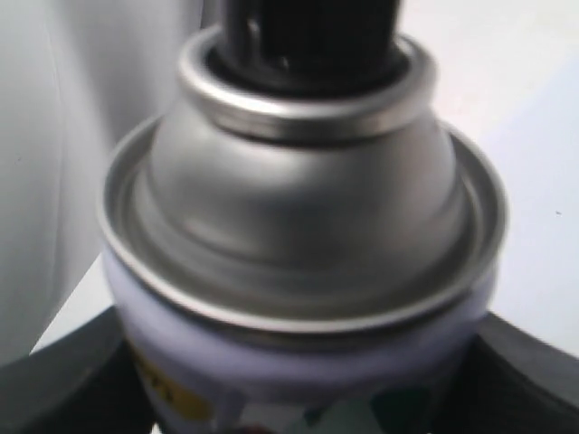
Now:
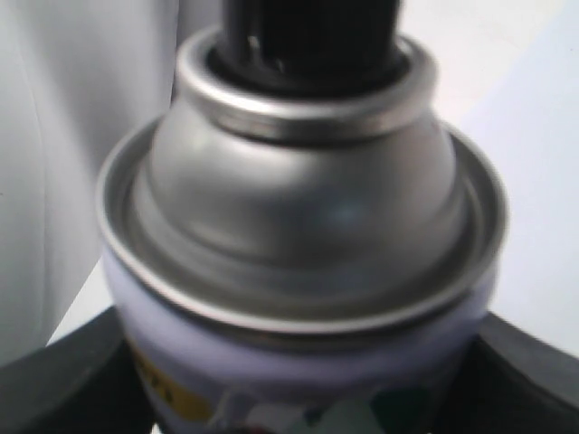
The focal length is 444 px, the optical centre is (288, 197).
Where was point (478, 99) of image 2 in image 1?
[530, 87]
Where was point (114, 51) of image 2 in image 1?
[139, 24]
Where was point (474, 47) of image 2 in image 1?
[529, 33]
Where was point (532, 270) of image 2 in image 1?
out of view
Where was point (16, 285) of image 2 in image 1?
[28, 254]
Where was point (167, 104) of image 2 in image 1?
hidden
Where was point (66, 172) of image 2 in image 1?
[84, 144]
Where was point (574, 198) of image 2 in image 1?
out of view
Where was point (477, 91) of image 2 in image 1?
[530, 79]
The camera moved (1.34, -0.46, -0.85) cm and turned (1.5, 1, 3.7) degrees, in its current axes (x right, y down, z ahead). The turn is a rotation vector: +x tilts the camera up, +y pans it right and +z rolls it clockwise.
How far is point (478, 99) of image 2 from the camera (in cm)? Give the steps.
In image 1: (530, 87)
Lens distortion: small
Corrected for the turn = (530, 87) rotated by (-1.5, -1, -3.7) degrees = (511, 85)
Disparity in x = 511 − 478 = 33 px
Pixels from centre = 511 − 288 = 223 px
Depth = (focal length × move right − pixels from centre × move ahead) / disparity = (444 × 1.34 − 223 × (-0.85)) / 33 = (594.96 − (-189.55)) / 33 = 784.51 / 33 = 23.8 cm
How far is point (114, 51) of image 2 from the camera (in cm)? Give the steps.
In image 1: (139, 24)
Lens distortion: small
Corrected for the turn = (139, 24) rotated by (-1.5, -1, -3.7) degrees = (121, 46)
Disparity in x = 121 − 114 = 7 px, too small to triangulate
Depth ≈ 63.8 cm
